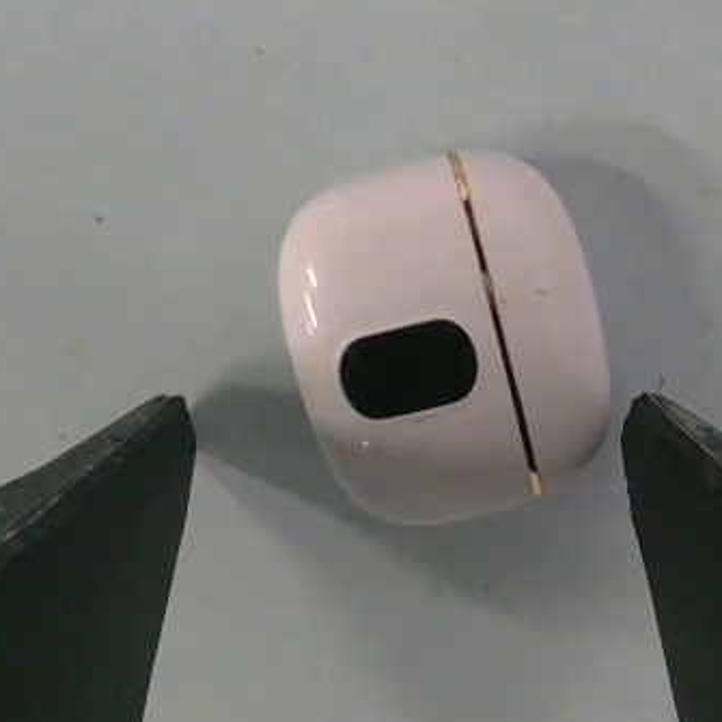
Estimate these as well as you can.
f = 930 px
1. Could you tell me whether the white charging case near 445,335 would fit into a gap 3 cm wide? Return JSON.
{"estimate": false}
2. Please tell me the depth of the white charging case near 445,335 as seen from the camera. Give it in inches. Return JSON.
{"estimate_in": 5.0}
